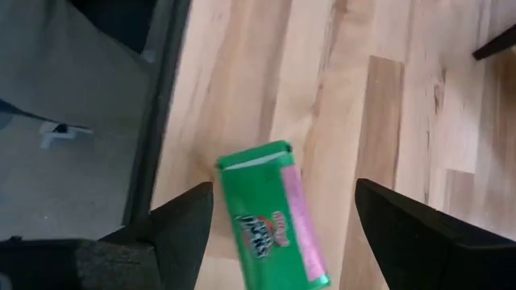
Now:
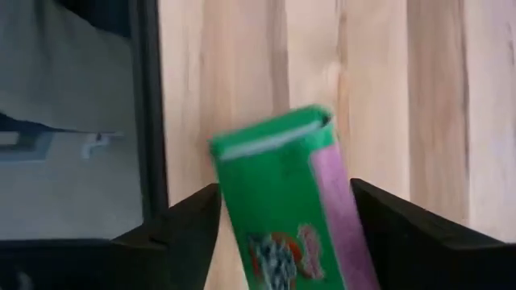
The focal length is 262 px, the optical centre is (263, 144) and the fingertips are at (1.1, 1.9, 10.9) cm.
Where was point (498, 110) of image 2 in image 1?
[415, 178]
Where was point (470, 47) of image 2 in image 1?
[403, 129]
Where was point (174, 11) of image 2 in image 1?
[194, 48]
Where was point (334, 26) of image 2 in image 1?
[314, 90]
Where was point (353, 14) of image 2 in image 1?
[328, 85]
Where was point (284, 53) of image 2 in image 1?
[273, 102]
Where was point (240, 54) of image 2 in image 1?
[239, 94]
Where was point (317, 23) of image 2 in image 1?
[301, 86]
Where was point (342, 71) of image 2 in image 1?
[313, 125]
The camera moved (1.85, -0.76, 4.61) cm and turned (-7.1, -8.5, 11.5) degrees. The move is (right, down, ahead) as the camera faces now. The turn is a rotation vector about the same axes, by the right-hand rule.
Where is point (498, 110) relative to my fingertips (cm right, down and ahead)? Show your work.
Same point in image 1: (415, 178)
Lens distortion: small
Corrected for the turn = (415, 178) rotated by (7.1, 8.5, -11.5) degrees = (473, 109)
Shift in x = 473 - 498 = -25 px
Pixels from centre = 473 - 263 = 210 px
Depth = (focal length × move right - pixels from centre × move ahead) / shift = (262 × 1.85 - 210 × 4.61) / (-25) = (484.7 - 968.1) / (-25) = -483.4 / (-25) = 19.3 cm
Right of the camera ≈ 17.5 cm
Down from the camera ≈ -2.5 cm
From the fingertips = (right, down, depth) - fingertips = (17.5, -2.5, 19.3) - (1.1, 1.9, 10.9) = (16.4, -4.4, 8.4) cm
If I closed now, would that point be between the fingertips? no
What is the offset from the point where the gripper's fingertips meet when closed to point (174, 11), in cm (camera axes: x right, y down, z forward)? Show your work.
Same point in image 1: (194, 48)
Lens distortion: small
Corrected for the turn = (194, 48) rotated by (7.1, 8.5, -11.5) degrees = (211, 26)
Shift in x = 211 - 174 = 37 px
Pixels from centre = 211 - 263 = -52 px
Depth = (focal length × move right - pixels from centre × move ahead) / shift = (262 × 1.85 - (-52) × 4.61) / 37 = (484.7 - (-239.72)) / 37 = 724.42 / 37 = 19.6 cm
Right of the camera ≈ -6.7 cm
Down from the camera ≈ -10.1 cm
From the fingertips = (right, down, depth) - fingertips = (-6.7, -10.1, 19.6) - (1.1, 1.9, 10.9) = (-7.8, -12.0, 8.7) cm
If I closed now, would that point be between the fingertips? no
